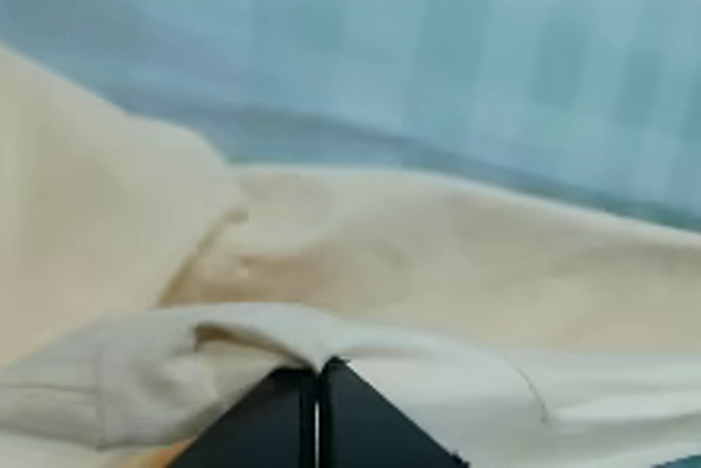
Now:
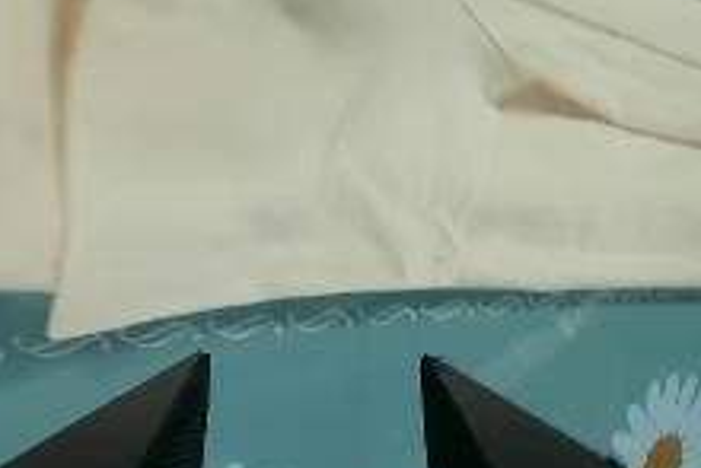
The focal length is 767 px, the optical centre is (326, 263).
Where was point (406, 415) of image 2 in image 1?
out of view
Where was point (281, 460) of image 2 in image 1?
out of view
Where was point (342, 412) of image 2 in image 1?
out of view
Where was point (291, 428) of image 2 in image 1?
out of view
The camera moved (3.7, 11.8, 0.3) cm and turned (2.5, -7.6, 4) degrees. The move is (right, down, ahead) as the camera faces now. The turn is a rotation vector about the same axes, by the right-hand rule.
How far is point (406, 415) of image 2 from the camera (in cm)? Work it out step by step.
Match in image 1: out of view, so can't triangulate
Depth ≈ 36.5 cm
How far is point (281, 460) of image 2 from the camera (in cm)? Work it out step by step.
Match in image 1: out of view, so can't triangulate
Depth ≈ 33.0 cm
